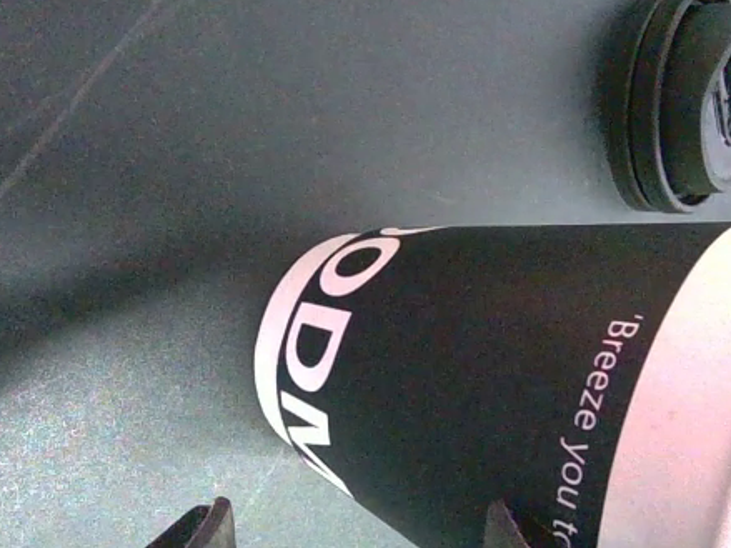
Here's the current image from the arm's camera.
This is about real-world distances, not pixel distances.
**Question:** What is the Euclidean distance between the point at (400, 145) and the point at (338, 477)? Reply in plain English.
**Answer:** Approximately 3.6 inches.

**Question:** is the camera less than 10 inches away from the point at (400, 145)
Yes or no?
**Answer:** Yes

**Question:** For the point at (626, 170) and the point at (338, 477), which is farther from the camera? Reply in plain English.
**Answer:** I'd go with the point at (626, 170).

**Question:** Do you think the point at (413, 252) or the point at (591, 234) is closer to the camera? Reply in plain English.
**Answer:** The point at (591, 234), it seems.

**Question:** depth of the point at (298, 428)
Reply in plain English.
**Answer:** 5.5 inches from the camera.

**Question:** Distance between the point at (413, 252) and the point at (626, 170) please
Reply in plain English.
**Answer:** Around 6.0 inches, point to point.

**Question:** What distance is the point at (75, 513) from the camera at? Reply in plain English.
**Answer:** 5.1 inches, roughly.

